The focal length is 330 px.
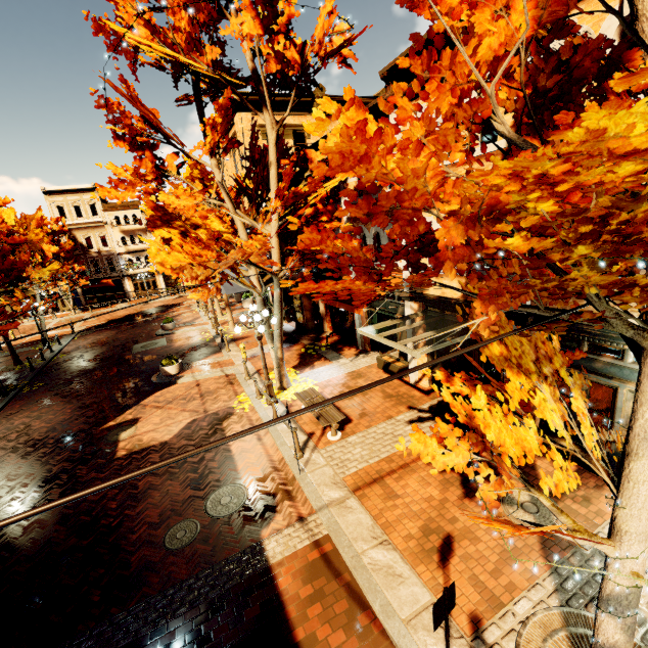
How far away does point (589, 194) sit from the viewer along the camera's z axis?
73.5 inches

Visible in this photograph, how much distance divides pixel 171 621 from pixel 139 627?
53 cm

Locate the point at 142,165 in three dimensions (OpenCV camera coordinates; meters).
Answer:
(-6.27, -5.51, 11.36)

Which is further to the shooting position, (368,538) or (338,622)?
(368,538)

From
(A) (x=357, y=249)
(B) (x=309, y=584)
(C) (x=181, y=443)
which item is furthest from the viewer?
(C) (x=181, y=443)

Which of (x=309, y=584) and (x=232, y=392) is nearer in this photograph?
(x=309, y=584)

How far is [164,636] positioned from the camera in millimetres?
5290

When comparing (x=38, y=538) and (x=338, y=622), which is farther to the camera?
(x=38, y=538)

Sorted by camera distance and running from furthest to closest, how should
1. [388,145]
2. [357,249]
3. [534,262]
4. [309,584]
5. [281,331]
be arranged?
1. [281,331]
2. [309,584]
3. [357,249]
4. [534,262]
5. [388,145]

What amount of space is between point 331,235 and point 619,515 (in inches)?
154

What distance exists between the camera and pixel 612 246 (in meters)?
1.84

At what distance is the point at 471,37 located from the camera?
6.41ft

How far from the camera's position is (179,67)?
9.26m

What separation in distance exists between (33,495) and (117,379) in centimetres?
823

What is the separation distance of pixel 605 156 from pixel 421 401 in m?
9.99

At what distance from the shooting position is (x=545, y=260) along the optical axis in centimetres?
202

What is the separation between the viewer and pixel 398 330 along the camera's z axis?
354 inches

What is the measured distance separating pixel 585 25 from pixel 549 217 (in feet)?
19.5

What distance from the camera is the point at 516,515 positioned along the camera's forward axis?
6.28 meters

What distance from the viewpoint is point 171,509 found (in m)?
7.87

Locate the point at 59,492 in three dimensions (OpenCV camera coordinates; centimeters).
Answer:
(-727, 462, 902)

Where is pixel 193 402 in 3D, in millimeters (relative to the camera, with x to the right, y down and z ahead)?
(-5208, 3119, 13097)

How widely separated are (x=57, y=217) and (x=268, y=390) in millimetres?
37897
